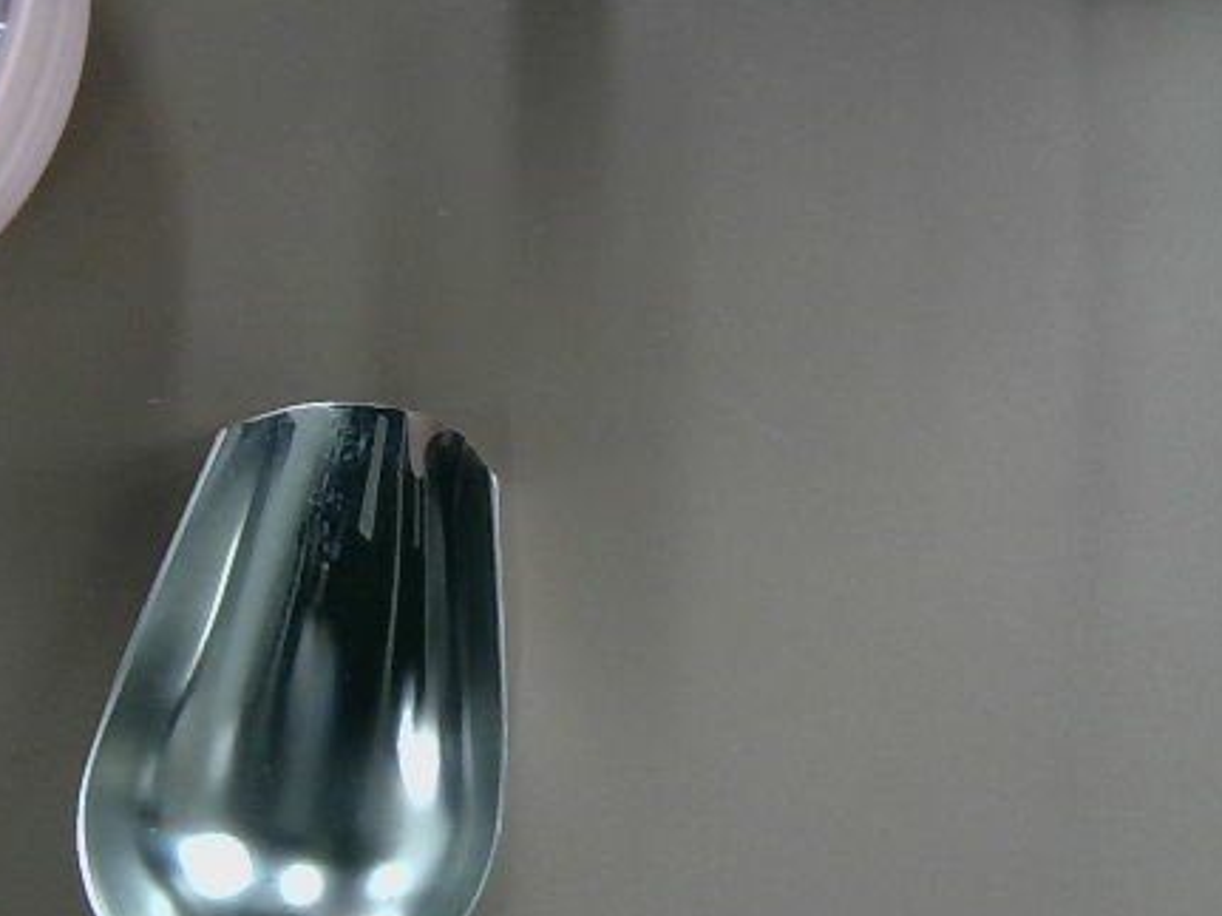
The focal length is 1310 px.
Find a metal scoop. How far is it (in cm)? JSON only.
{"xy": [310, 716], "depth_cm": 32.1}
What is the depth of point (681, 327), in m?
0.348
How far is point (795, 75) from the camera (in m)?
0.348
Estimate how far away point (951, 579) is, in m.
0.353
